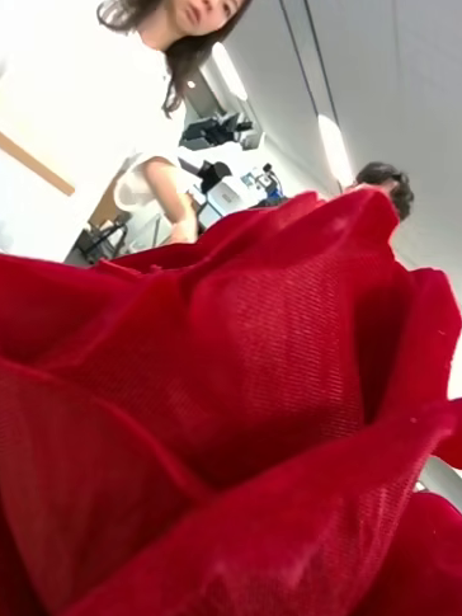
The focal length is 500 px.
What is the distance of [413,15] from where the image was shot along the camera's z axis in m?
3.212

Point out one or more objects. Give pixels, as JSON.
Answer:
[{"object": "red rose", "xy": [204, 461]}]

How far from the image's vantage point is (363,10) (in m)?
3.529

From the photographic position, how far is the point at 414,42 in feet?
10.984

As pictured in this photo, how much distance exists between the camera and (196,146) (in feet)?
7.146

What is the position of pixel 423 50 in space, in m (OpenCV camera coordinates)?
(1.241, -1.665, 3.328)

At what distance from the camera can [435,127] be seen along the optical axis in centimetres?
372.4

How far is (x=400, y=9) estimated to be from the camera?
3255mm

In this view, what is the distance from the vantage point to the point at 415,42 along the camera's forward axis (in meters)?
3.338

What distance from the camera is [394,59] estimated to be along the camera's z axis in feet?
11.780

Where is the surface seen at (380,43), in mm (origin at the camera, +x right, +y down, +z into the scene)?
(1046, -1855, 3614)
